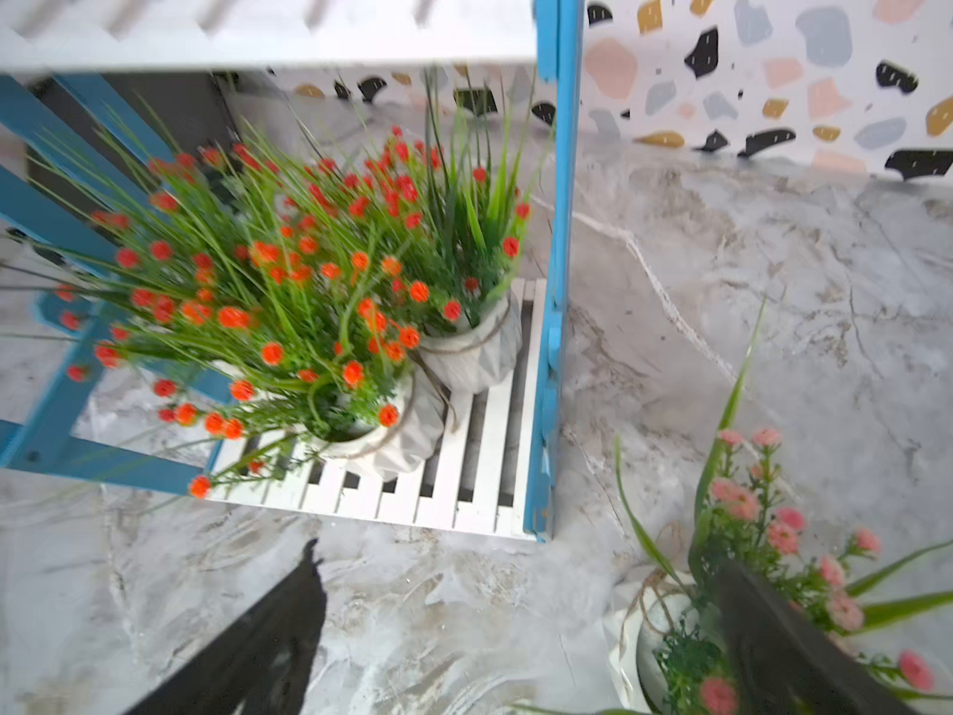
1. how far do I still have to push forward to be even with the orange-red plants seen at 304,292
13.5cm
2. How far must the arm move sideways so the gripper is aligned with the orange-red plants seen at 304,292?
11.3cm left
